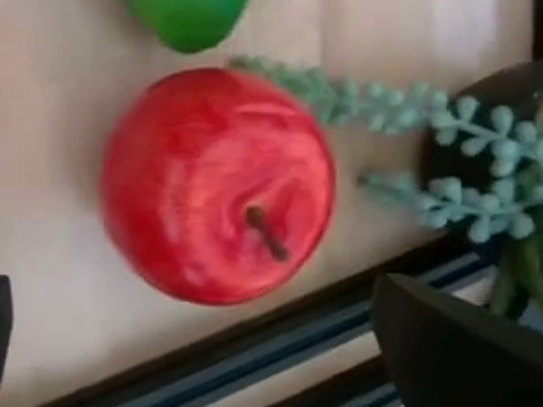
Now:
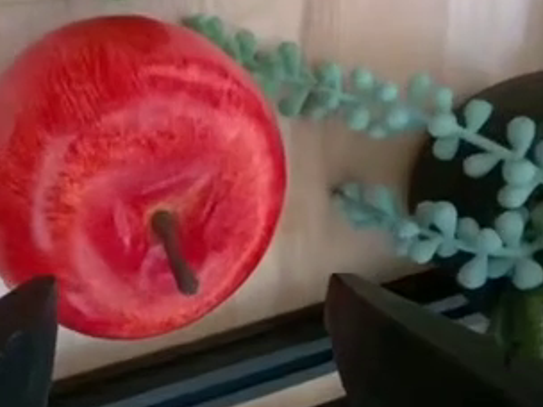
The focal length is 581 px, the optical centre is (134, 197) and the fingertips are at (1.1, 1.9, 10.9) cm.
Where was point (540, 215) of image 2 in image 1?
[525, 179]
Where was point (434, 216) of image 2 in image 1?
[445, 190]
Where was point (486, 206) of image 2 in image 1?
[482, 177]
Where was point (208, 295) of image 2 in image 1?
[291, 263]
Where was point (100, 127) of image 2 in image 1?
[210, 152]
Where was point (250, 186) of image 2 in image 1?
[312, 183]
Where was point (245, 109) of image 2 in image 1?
[304, 128]
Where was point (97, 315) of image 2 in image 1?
[215, 286]
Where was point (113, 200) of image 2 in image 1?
[221, 202]
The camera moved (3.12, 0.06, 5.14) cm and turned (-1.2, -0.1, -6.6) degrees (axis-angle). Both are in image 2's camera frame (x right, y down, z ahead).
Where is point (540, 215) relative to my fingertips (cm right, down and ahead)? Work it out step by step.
Match in image 1: (525, 179)
Lens distortion: small
Without the rotation = (525, 179) rotated by (1.2, 0.1, 6.6) degrees = (527, 212)
Disparity in x = 527 - 540 = -13 px
Pixels from centre = 527 - 134 = 393 px
Depth = (focal length * move right - pixels from centre * move ahead) / disparity = (581 * 3.12 - 393 * 5.14) / (-13) = (1812.72 - 2020.02) / (-13) = -207.3 / (-13) = 15.9 cm
Right of the camera ≈ 11.3 cm
Down from the camera ≈ 0.5 cm
Offset = (right, down, depth) - fingertips = (11.3, 0.5, 15.9) - (1.1, 1.9, 10.9) = (10.2, -1.4, 5.0) cm
Would closing now pinch that exact spot? no
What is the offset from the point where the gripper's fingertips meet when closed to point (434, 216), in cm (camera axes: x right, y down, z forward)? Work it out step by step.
Match in image 1: (445, 190)
Lens distortion: small
Without the rotation = (445, 190) rotated by (1.2, 0.1, 6.6) degrees = (446, 214)
Disparity in x = 446 - 434 = 12 px
Pixels from centre = 446 - 134 = 312 px
Depth = (focal length * move right - pixels from centre * move ahead) / disparity = (581 * 3.12 - 312 * 5.14) / 12 = (1812.72 - 1603.68) / 12 = 209.04 / 12 = 17.4 cm
Right of the camera = (x - centre x) * depth / focal length = (434 - 134) * 17.4 / 581 = 9.0 cm
Down from the camera = (y - centre y) * depth / focal length = (216 - 197) * 17.4 / 581 = 0.6 cm
Offset = (right, down, depth) - fingertips = (9.0, 0.6, 17.4) - (1.1, 1.9, 10.9) = (7.9, -1.3, 6.5) cm
Would closing now pinch that exact spot? no
